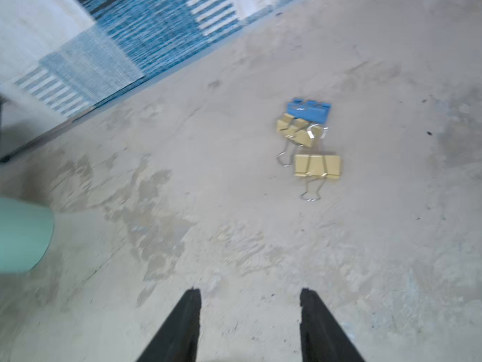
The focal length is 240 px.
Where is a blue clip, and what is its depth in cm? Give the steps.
Location: (311, 110)
Opposite edges: (287, 106), (327, 113)
Size in pixels = sqrt((327 - 287)^2 + (113 - 106)^2) = 41 px
True size: about 5.1 cm
Distance = focal length * true size / size in pixels = 240 * 5.1 / 41 = 29.9 cm
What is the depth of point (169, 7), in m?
0.39
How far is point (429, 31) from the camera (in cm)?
30.5
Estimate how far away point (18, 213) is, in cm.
37.0
